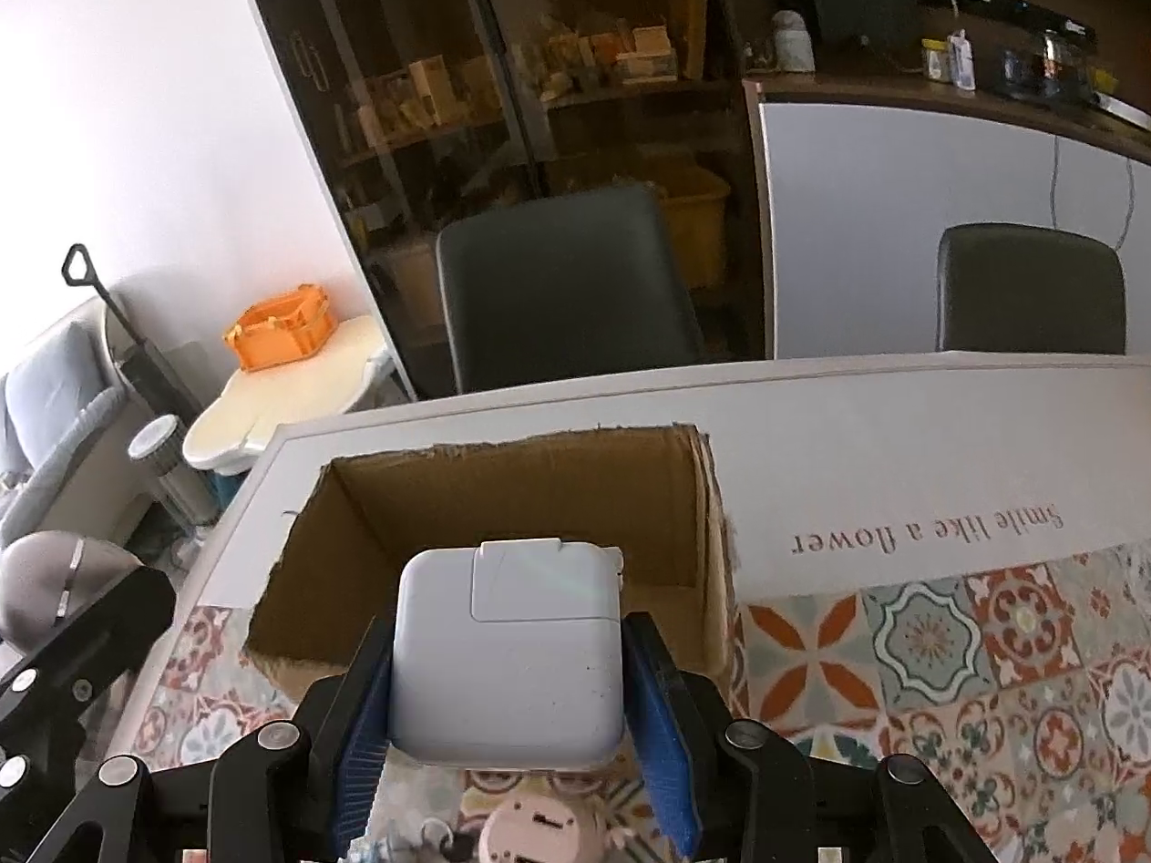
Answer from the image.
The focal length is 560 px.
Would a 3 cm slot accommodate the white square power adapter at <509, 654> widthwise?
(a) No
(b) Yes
a
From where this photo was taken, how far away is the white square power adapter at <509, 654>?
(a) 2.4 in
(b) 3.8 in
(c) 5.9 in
b
